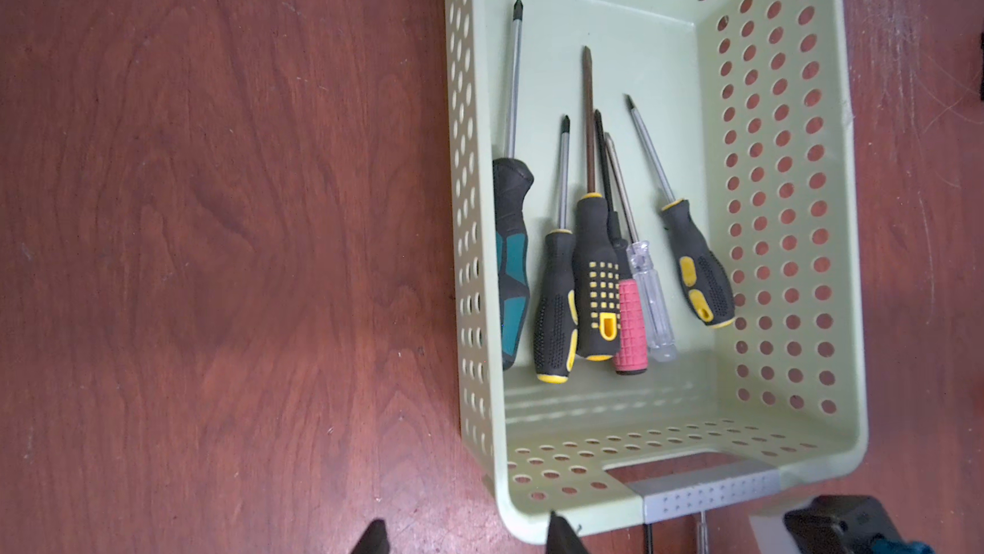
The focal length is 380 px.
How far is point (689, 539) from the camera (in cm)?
26.4
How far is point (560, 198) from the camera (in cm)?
24.2
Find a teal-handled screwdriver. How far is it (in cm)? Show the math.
Position in the image: (511, 170)
Endpoints: (513, 8), (513, 362)
Size in the image = 362 − 8 = 354 px
Real size ≈ 20.9 cm
Depth = focal length × real size ÷ size in the image = 380 × 20.9 ÷ 354 = 22.4 cm
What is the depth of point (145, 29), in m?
0.190
